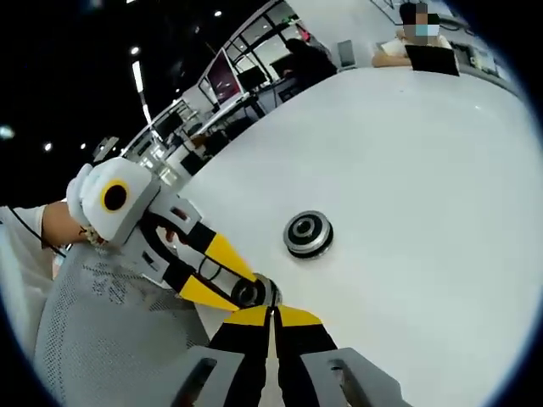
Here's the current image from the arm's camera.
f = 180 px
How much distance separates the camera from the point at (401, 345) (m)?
It's 0.069 m away.
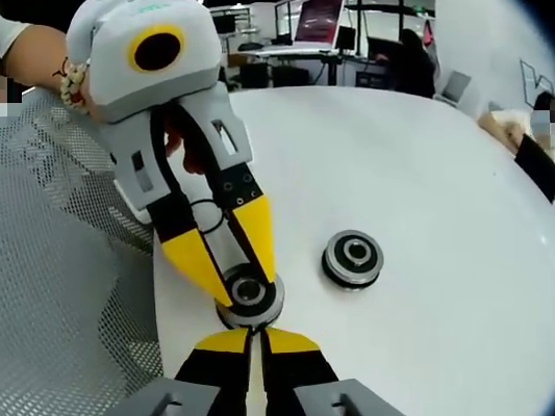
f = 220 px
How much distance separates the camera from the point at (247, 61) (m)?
It's 3.402 m away.
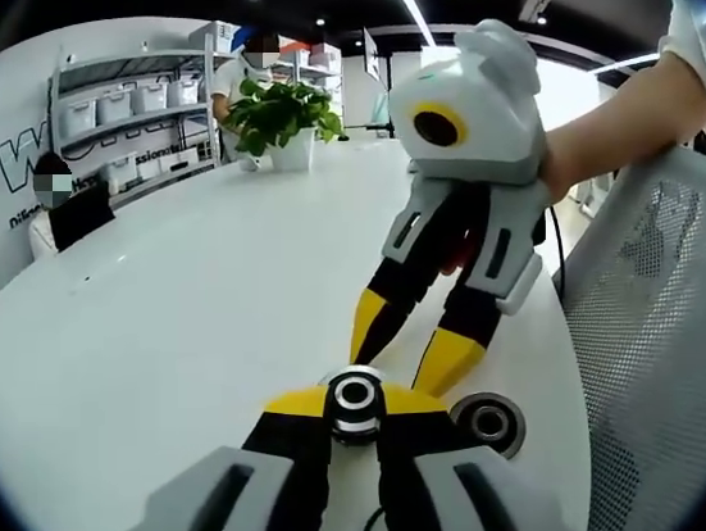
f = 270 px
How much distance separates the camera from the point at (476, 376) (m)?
It's 0.145 m away.
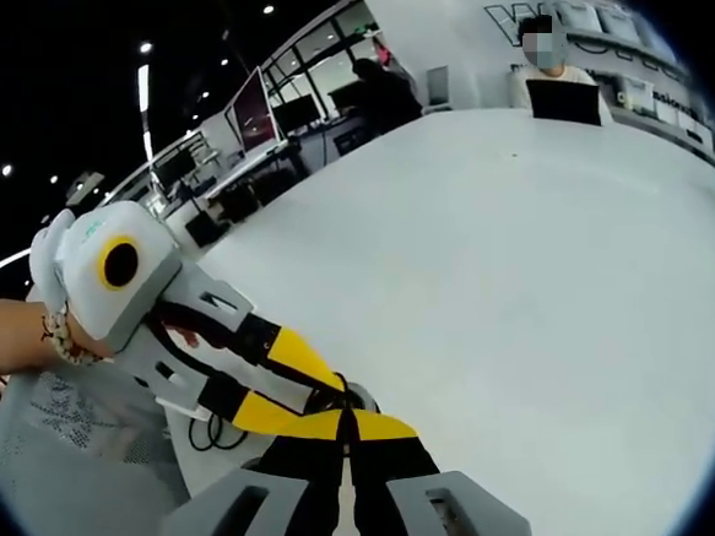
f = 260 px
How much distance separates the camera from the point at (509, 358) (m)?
It's 0.130 m away.
